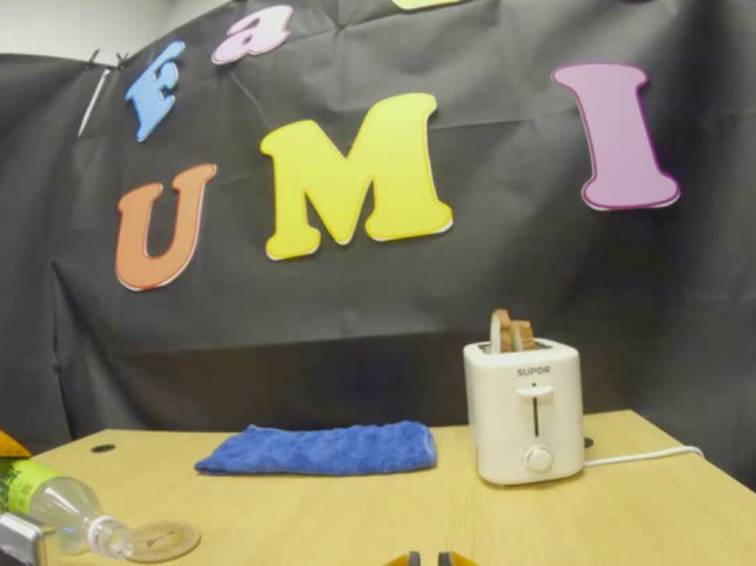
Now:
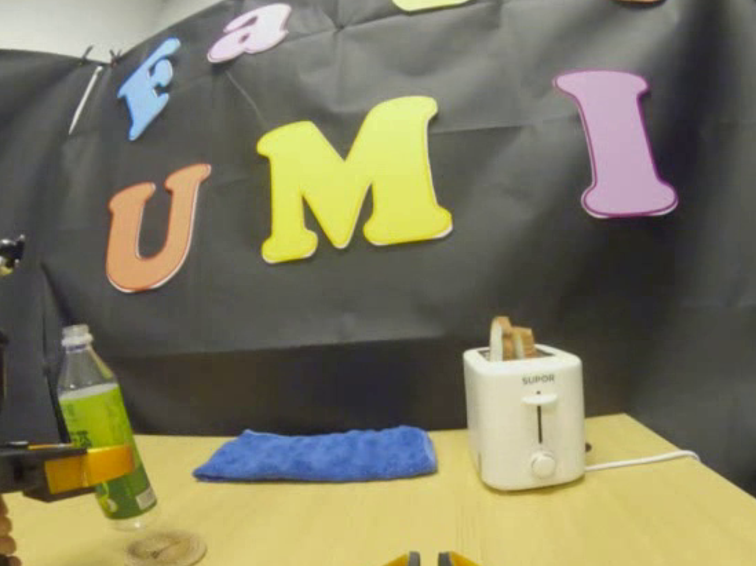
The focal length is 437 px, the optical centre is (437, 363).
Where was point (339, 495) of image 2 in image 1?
[336, 488]
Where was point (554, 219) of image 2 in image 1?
[555, 213]
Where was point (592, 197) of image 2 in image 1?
[593, 190]
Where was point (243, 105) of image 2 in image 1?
[247, 105]
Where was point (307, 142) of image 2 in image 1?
[309, 140]
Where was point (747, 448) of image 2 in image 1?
[754, 444]
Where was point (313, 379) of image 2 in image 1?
[316, 374]
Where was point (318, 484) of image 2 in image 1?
[316, 477]
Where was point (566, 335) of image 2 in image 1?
[567, 329]
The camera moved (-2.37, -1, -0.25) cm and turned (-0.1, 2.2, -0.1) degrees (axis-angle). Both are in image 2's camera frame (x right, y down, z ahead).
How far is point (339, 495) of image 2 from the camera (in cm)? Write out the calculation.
Same point in image 1: (336, 488)
Lens distortion: too large to triangulate
Depth by eye ≈ 50.9 cm
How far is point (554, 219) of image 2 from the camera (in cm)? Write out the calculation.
Same point in image 1: (555, 213)
Lens distortion: too large to triangulate
Depth by eye ≈ 62.8 cm
